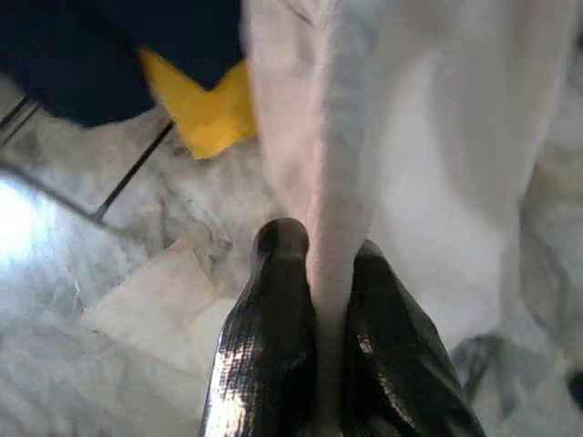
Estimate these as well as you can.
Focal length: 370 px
Q1. Compute the depth of the spot at pixel <326, 136> in camera coordinates. No need to be exact. Tell me briefly.
A1. Roughly 69 millimetres.

Q2. At what distance from the camera does the spot at pixel <504, 413> appear? No need to be exact. Tell me briefly.
A2. 568 millimetres.

Q3. Estimate the real-world distance between the spot at pixel <331, 350> and the spot at pixel <536, 383>. No need to be exact. Tell me briefly.
A3. Just about 677 millimetres.

Q4. Does the spot at pixel <536, 383> fall at a range of less than 1000 millimetres from the camera?
A4. Yes.

Q5. Need to know if the spot at pixel <331, 350> is further from the camera than the spot at pixel <209, 217>.
A5. No.

Q6. Estimate the real-world distance between the spot at pixel <209, 217> and the spot at pixel <168, 339>. No need to be exact. Tell me briefly.
A6. Approximately 291 millimetres.

Q7. How far is the spot at pixel <168, 339> from me, looking through this camera? No need to be exact. Tell me briefly.
A7. 791 millimetres, roughly.

Q8. Give me the range from the camera to the spot at pixel <104, 390>. No need to be exact. Tell me briefly.
A8. Maybe 788 millimetres.

